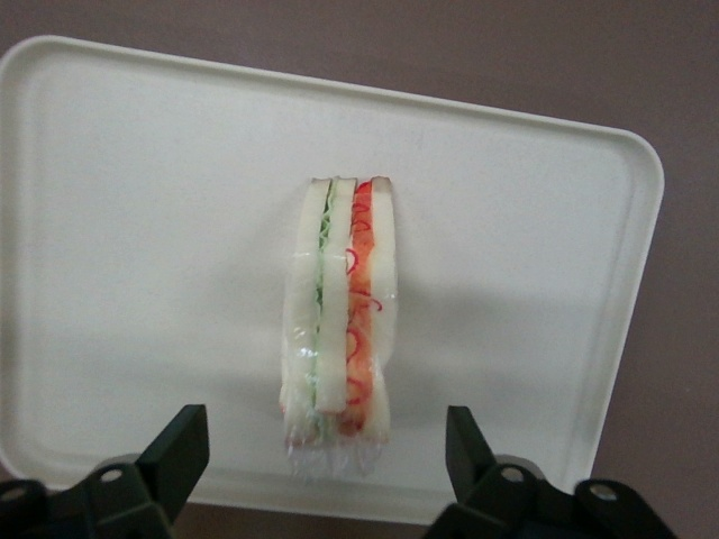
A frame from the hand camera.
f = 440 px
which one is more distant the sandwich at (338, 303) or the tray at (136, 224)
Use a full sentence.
Looking at the sandwich at (338, 303) and the tray at (136, 224), the one further back is the tray.

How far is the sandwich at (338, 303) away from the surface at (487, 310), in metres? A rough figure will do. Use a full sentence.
The straight-line distance between the sandwich at (338, 303) and the surface at (487, 310) is 0.12 m.

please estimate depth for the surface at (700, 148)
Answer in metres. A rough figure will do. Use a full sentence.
Measured from the camera, the surface at (700, 148) is 0.26 m away.

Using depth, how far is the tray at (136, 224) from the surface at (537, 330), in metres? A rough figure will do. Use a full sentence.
The vector from the tray at (136, 224) to the surface at (537, 330) has a length of 0.25 m.

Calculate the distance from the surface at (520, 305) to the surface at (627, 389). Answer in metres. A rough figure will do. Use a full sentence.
The real-world distance between the surface at (520, 305) and the surface at (627, 389) is approximately 0.10 m.

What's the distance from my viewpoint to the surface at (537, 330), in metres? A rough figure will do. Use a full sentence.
Relative to the camera, the surface at (537, 330) sits at a depth of 0.27 m.

